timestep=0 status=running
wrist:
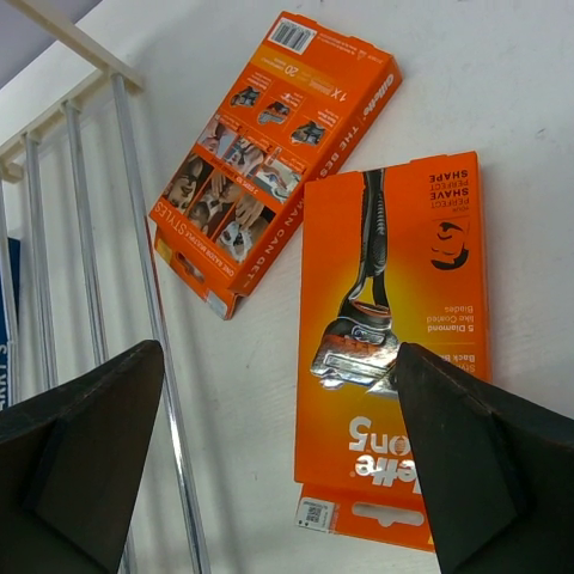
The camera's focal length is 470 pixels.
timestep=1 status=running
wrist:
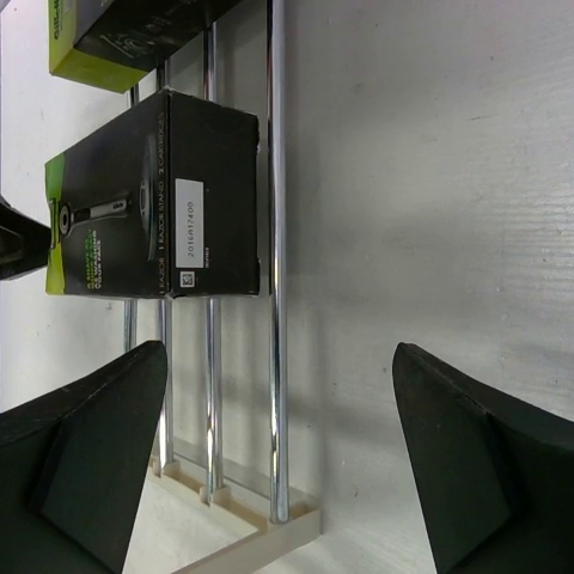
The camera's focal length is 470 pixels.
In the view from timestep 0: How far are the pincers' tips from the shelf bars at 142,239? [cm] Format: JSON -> {"value_cm": 22.1}
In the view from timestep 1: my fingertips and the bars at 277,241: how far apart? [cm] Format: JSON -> {"value_cm": 10.3}
